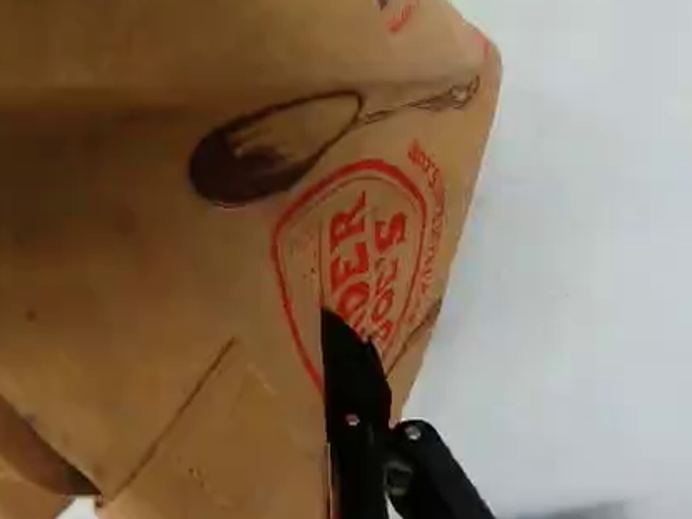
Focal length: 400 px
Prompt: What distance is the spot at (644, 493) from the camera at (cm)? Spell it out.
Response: Fifty-three centimetres

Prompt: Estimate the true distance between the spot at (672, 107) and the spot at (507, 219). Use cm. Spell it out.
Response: Sixteen centimetres

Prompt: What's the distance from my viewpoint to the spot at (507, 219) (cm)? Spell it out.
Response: Thirty-nine centimetres

